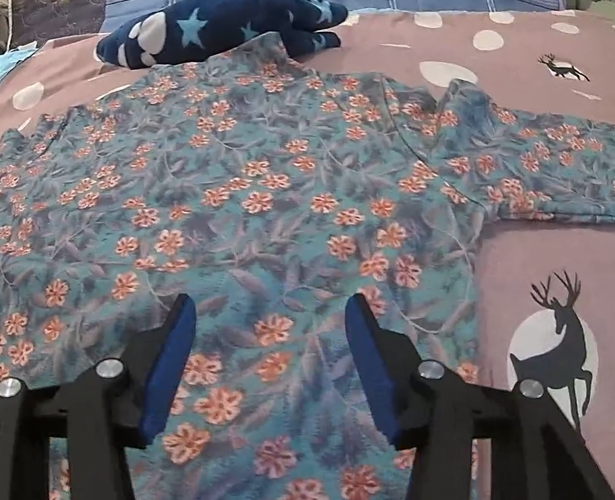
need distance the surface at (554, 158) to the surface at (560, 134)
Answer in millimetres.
around 39 millimetres
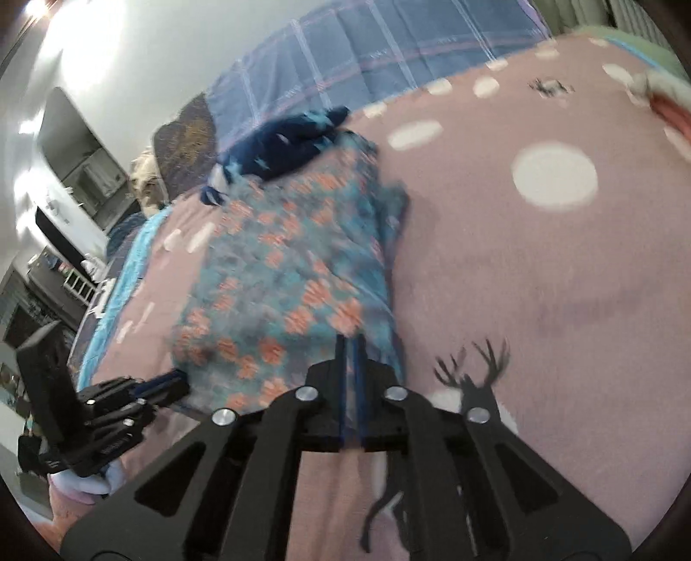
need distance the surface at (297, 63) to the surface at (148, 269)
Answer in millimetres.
around 900 millimetres
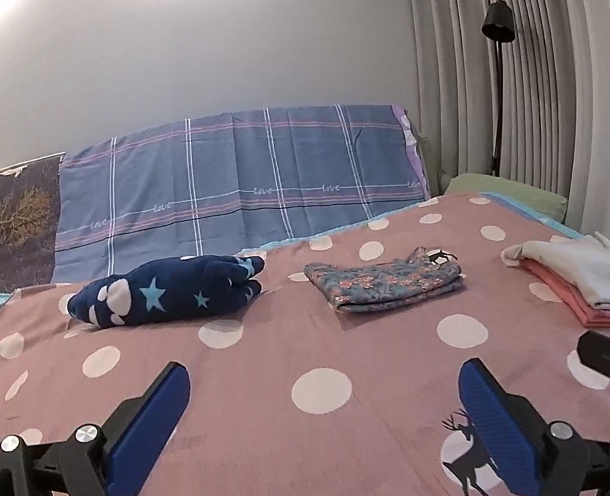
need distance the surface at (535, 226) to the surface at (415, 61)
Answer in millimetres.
around 1206 millimetres
